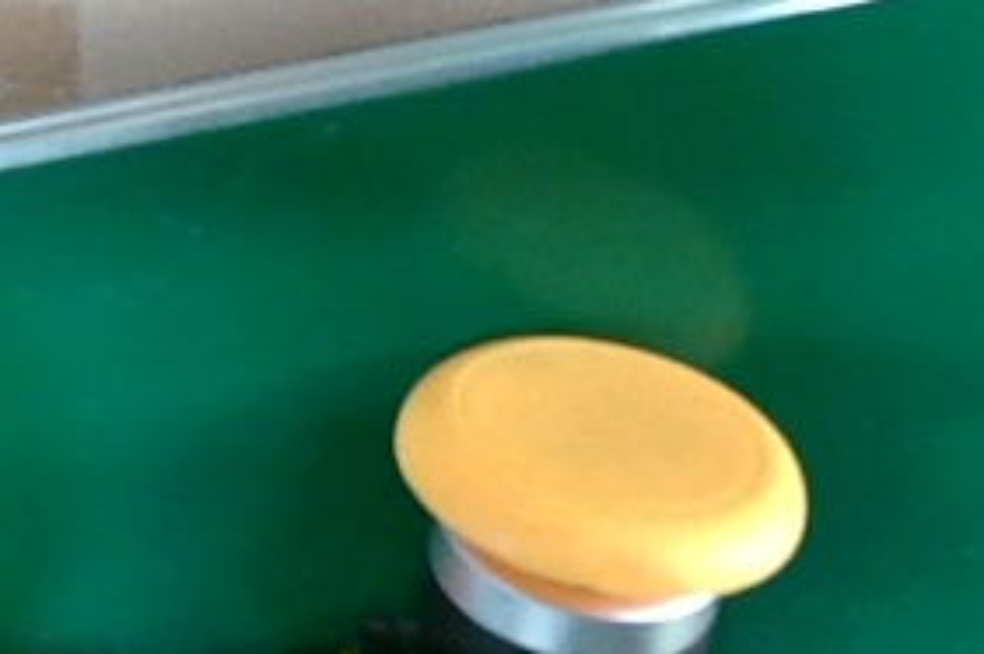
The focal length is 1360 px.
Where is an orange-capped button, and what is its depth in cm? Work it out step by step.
Position in the image: (611, 473)
Opposite edges: (397, 423), (804, 514)
Span in the image = sqrt((804 - 397)**2 + (514 - 423)**2) = 417 px
Actual span ~ 3.9 cm
Distance = focal length * actual span / span in the image = 1360 * 3.9 / 417 = 12.7 cm
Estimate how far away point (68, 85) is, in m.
0.202
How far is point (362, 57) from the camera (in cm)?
14.7
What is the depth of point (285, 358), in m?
0.142
